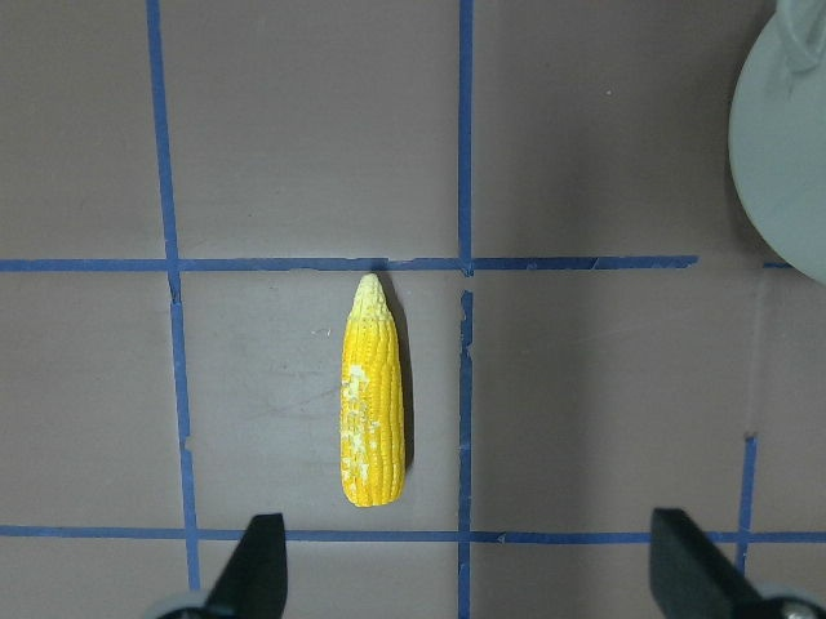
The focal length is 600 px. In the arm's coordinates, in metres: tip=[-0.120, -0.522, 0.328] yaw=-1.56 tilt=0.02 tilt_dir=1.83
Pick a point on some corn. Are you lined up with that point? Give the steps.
Corn: pixel (371, 370)
Spot straight below the gripper: (442, 334)
Gap right in the picture: about -0.055 m
Gap up in the picture: about -0.021 m
Picture right, in the arm's axes = (cos(yaw), sin(yaw)) = (cos(-1.56), sin(-1.56)) = (0.011, -1.000)
Picture up, in the arm's axes = (-sin(yaw), cos(yaw)) = (1.000, 0.011)
Move = gap right * picture right + gap up * picture up = -0.055 * (0.011, -1.000) + (-0.021) * (1.000, 0.011) = (-0.022, 0.055) m
Goal = tip + move = (-0.120, -0.522) + (-0.022, 0.055) = (-0.142, -0.467) m
Distance to move = sqrt((-0.022)^2 + 0.055^2) = 0.059 m
Lined up (within 0.02 m)? 0.059 >= 0.02, so no
